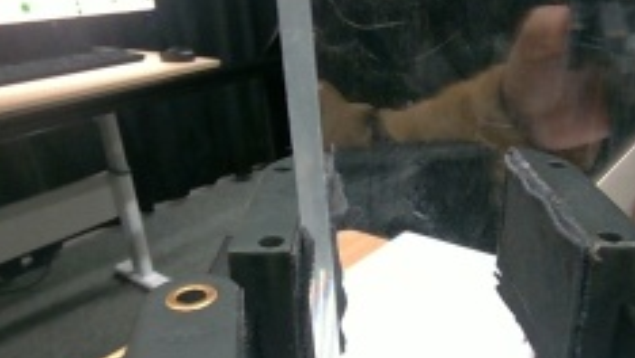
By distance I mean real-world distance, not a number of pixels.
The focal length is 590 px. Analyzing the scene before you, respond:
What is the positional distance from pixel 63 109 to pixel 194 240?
3.839ft

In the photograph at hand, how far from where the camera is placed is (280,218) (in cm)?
9.4

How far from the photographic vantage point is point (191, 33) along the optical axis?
7.840ft

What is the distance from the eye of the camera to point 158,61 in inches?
61.99

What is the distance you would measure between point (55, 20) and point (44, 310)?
2.903 feet

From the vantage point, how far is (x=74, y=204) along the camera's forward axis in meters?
1.793

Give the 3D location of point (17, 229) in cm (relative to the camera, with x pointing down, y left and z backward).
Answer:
(14.2, 82.1, -169.3)

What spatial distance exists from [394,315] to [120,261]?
87.37 inches

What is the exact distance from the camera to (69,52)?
1.709 metres

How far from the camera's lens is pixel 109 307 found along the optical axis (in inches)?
74.84

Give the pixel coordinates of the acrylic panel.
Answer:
(481, 63)

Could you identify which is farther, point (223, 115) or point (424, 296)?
point (223, 115)

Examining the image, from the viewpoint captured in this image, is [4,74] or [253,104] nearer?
[4,74]

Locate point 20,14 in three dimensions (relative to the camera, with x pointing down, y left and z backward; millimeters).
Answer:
(-414, 750, -1603)

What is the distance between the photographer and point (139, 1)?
1.803 metres

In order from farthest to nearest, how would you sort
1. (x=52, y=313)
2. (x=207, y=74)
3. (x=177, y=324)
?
(x=52, y=313) > (x=207, y=74) > (x=177, y=324)

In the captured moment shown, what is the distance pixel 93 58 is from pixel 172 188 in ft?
3.084

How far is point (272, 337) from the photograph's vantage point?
0.086 metres
